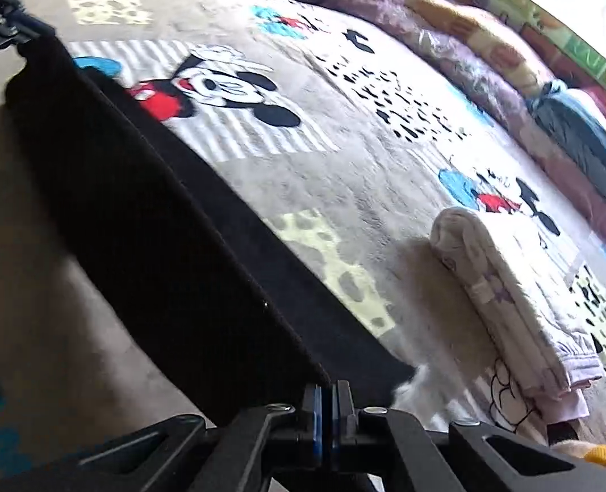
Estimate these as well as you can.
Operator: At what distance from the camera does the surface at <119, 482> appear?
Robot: Around 0.058 meters.
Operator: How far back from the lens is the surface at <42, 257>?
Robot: Around 0.257 meters.
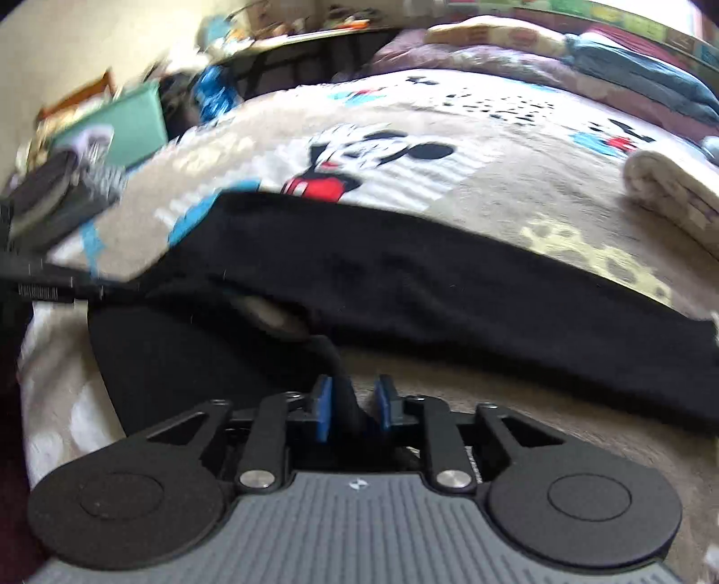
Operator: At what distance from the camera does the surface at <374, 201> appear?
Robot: Around 0.303 meters.
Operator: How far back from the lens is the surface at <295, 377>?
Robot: Around 0.156 meters.
